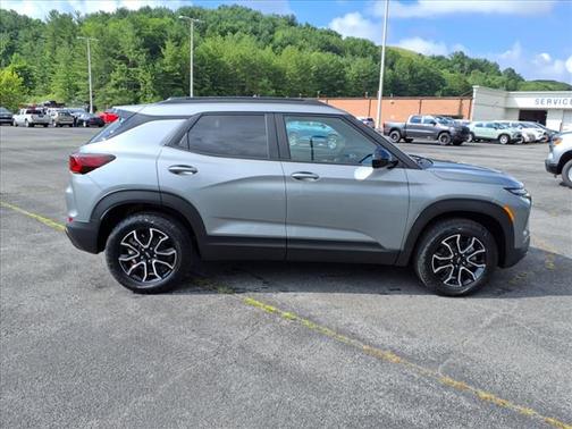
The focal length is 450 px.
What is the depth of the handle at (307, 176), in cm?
363.3
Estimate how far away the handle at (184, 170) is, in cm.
356.1
